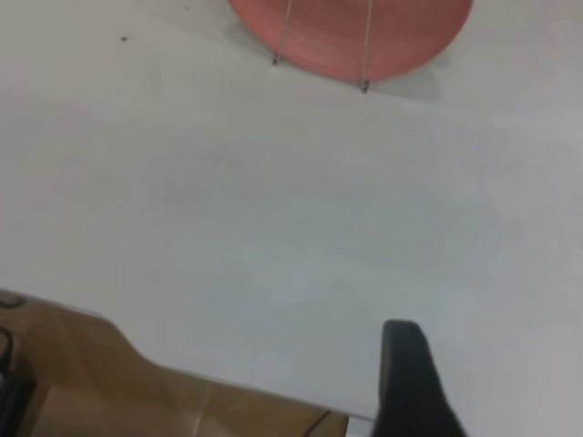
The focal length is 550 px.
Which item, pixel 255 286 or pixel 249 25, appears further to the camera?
pixel 249 25

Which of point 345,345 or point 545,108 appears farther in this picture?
point 545,108

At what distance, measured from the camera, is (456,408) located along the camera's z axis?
15.61 inches

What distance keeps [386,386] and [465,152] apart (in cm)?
41.3

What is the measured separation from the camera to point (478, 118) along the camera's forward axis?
0.49 m

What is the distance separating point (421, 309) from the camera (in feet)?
1.39

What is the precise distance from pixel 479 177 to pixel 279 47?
0.21 m

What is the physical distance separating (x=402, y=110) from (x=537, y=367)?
23.5 centimetres

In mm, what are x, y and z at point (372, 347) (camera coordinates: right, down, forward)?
(63, 92, 410)

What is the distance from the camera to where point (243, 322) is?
413 millimetres

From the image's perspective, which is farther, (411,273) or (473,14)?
(473,14)

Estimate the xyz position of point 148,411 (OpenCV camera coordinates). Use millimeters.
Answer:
(-305, 416, 1229)

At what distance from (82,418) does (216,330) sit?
976mm

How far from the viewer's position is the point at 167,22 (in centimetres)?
51.7

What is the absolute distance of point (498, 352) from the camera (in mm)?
412

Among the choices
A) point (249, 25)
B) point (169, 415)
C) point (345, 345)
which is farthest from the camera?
point (169, 415)

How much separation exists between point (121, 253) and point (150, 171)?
73mm

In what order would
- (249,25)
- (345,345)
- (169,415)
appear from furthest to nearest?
(169,415) > (249,25) > (345,345)

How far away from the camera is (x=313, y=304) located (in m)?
0.42

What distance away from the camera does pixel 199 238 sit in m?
0.44

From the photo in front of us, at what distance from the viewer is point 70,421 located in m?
1.23

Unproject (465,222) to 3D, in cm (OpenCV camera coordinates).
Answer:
(14.5, 0.0, 45.1)

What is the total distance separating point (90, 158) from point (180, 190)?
8.0 cm
